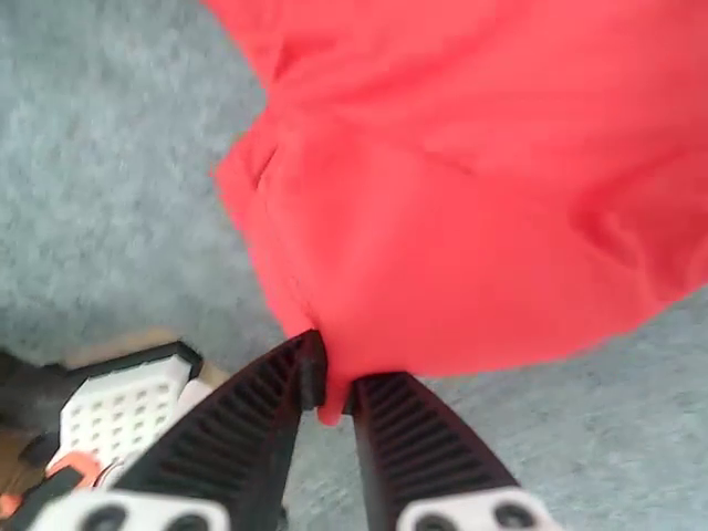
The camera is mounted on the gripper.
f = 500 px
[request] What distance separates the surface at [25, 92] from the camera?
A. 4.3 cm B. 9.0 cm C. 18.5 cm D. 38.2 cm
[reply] C
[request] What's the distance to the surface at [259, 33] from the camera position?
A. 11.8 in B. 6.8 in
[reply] B
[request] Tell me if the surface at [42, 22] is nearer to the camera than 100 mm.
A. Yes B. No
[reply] B
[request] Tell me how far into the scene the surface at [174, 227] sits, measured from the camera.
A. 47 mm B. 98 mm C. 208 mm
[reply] C
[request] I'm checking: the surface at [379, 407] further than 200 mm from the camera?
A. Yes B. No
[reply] B
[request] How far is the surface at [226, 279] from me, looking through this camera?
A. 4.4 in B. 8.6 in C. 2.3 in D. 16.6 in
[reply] B
